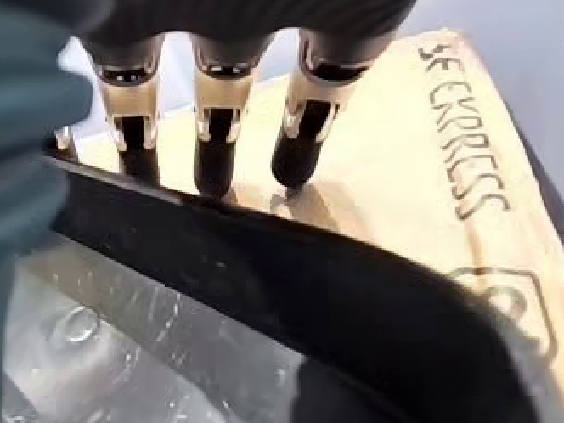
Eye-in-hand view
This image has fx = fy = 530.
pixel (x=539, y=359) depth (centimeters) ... 9
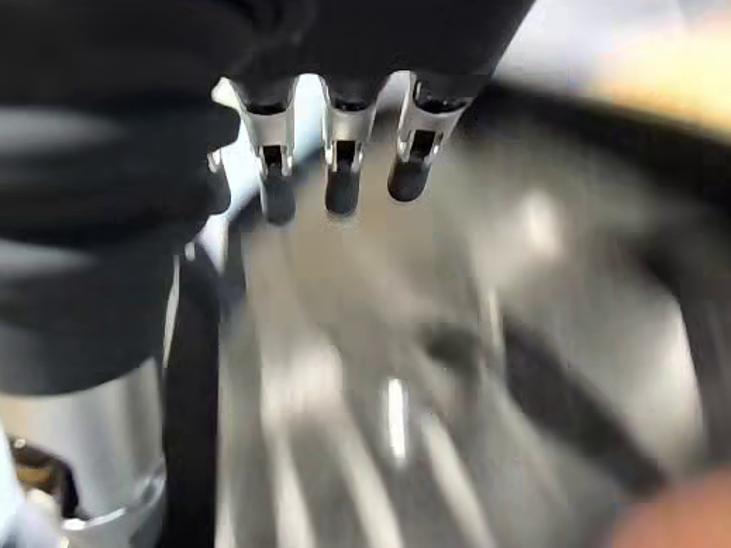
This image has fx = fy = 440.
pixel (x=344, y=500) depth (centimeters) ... 19
